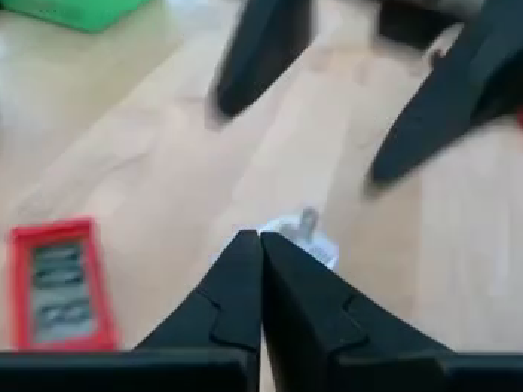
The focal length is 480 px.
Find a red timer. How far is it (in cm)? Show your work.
Position in the image: (61, 309)
Edge pixels: (10, 292), (102, 283)
Size in pixels = √((102 - 10)² + (292 - 283)²) = 92 px
Actual size ≈ 3.3 cm
Distance = focal length × actual size / size in pixels = 480 × 3.3 / 92 = 17.2 cm
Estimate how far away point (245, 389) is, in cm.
3.6
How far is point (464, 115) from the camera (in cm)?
12.1
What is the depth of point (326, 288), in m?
0.076
